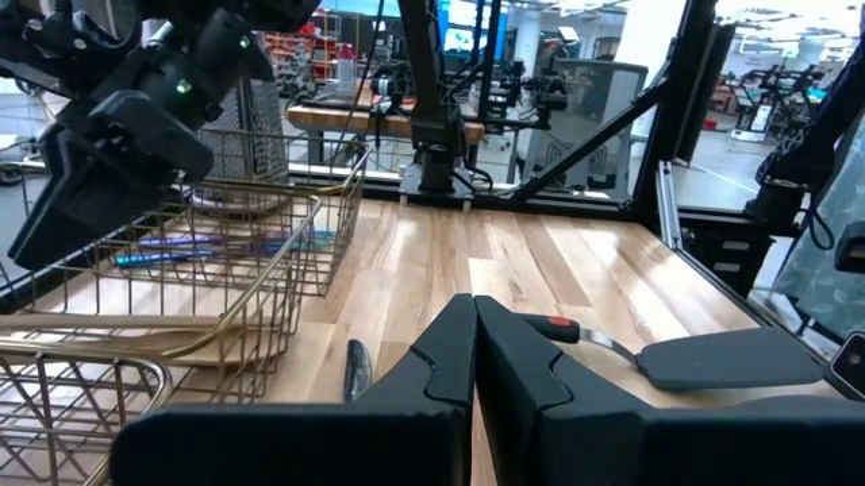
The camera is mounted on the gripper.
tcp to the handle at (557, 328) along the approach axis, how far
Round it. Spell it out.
twenty-four centimetres
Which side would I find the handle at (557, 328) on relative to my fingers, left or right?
right
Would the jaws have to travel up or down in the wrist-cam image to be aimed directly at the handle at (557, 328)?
down
